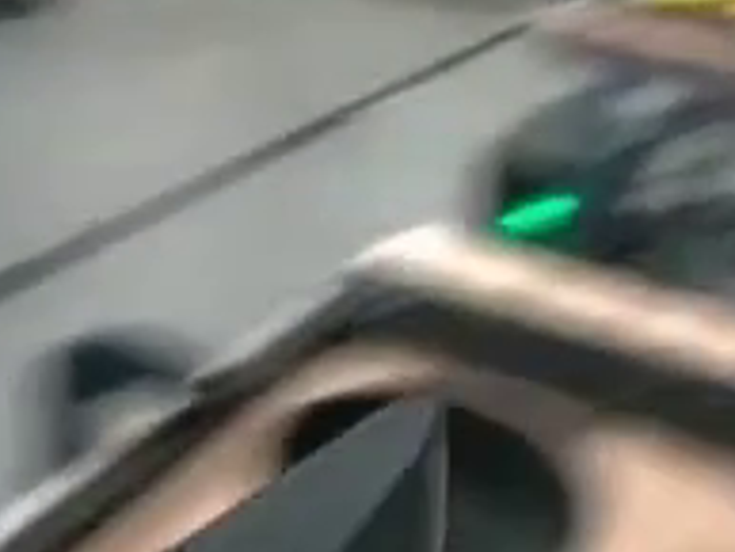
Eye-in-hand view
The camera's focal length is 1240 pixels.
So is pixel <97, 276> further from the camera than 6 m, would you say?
No.

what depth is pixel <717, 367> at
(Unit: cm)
77.9 cm.

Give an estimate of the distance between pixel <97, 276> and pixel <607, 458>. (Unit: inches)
87.6 in.

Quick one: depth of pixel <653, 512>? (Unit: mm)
661 mm.

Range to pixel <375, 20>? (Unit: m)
4.979 m.

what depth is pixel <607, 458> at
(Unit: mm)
706 mm.

